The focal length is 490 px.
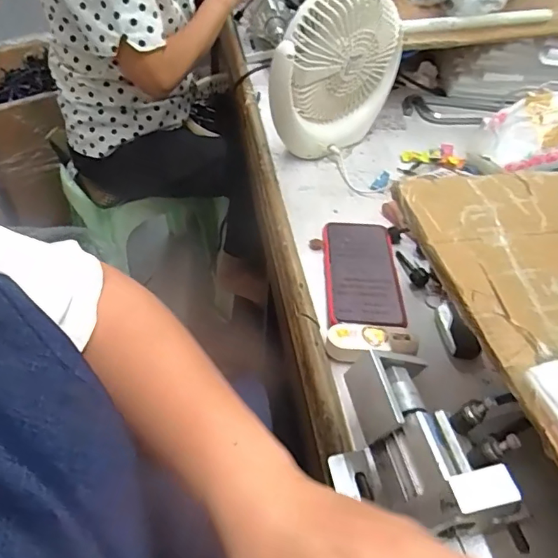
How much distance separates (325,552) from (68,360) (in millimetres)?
165

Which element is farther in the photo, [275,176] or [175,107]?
[175,107]

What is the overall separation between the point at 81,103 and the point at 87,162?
4.99 inches

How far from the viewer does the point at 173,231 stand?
1579 mm

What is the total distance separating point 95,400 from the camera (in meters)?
0.275

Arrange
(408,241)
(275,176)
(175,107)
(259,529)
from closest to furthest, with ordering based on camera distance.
(259,529) → (408,241) → (275,176) → (175,107)

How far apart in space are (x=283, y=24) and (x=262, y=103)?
16.6 centimetres

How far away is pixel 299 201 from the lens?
2.128 feet

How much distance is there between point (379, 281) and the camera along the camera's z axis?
514 mm

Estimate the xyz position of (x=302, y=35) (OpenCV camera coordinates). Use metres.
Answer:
(0.028, -0.293, 0.590)

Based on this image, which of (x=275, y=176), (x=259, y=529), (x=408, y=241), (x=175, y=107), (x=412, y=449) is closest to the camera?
(x=259, y=529)

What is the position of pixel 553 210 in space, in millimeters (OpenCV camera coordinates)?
(241, -61, 441)

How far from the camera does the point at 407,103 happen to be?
2.697 feet

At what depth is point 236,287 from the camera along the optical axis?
1215 millimetres

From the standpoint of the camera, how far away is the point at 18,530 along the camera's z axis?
8.02 inches

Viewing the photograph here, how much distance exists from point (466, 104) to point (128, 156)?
62.7 cm

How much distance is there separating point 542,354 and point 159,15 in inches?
29.95

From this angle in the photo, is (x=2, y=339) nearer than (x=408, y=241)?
Yes

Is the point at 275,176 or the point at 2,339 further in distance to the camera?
the point at 275,176

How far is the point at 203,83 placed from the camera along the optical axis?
4.028ft

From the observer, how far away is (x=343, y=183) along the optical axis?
2.217 feet

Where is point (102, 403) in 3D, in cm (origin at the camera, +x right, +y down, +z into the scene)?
(-10.1, 7.1, 27.8)

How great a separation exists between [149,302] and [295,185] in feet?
1.180
